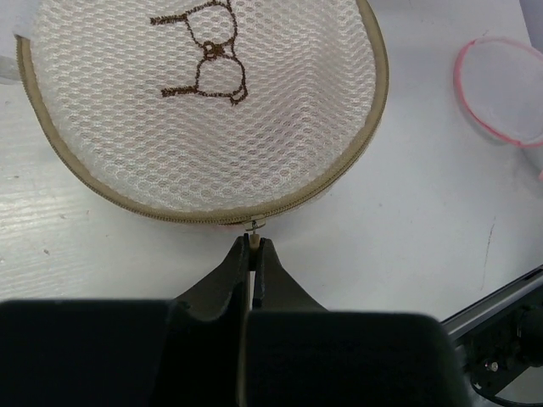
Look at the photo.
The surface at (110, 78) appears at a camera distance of 128 millimetres.
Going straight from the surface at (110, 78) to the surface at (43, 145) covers 123 millimetres.
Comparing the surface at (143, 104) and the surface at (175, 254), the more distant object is the surface at (175, 254).
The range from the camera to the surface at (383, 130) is 351 millimetres.
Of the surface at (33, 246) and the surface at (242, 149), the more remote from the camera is the surface at (33, 246).
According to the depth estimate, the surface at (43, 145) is 215 millimetres from the camera.
